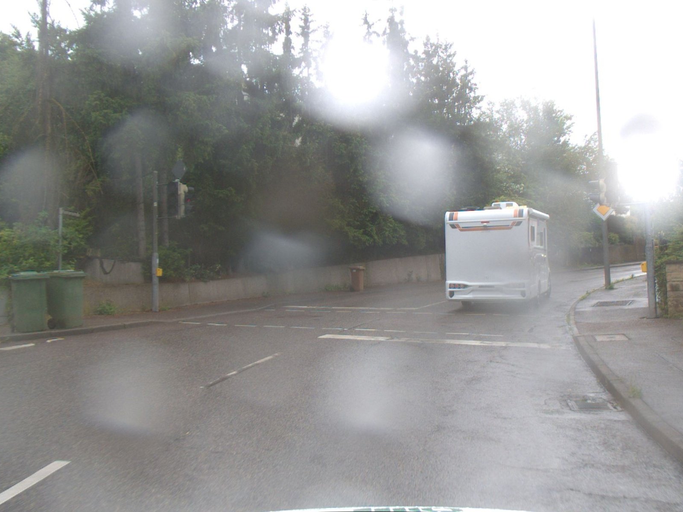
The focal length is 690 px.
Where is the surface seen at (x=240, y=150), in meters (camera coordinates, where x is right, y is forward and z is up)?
(-3.08, 21.21, 3.07)

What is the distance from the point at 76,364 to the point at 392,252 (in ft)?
80.6

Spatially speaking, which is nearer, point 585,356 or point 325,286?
point 585,356

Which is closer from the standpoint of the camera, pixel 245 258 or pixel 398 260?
pixel 245 258

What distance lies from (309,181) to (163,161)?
5.11m

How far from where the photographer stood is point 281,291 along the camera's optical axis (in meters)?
24.8

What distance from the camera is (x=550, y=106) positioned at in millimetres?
50479

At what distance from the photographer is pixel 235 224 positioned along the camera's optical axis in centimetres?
2292

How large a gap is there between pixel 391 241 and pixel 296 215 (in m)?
4.94

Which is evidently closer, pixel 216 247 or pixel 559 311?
pixel 559 311

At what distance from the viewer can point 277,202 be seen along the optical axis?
23.2 metres

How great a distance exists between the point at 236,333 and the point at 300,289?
12293 mm

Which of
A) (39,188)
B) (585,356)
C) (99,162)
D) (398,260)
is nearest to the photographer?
(585,356)

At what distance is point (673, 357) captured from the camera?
919 cm

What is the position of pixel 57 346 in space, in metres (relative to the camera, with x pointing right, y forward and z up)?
(-4.73, 11.74, -1.43)

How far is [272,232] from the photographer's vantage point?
2481 cm

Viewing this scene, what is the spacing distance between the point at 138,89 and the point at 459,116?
73.2 feet

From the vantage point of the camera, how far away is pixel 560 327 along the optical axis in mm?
14276

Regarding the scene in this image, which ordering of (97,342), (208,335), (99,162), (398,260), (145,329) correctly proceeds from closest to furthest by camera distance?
(97,342) → (208,335) → (145,329) → (99,162) → (398,260)

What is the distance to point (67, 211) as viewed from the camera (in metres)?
15.4

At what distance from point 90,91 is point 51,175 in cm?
544

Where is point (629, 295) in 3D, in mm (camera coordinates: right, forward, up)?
(8501, 19975, -1126)

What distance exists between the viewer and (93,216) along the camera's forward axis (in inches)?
758
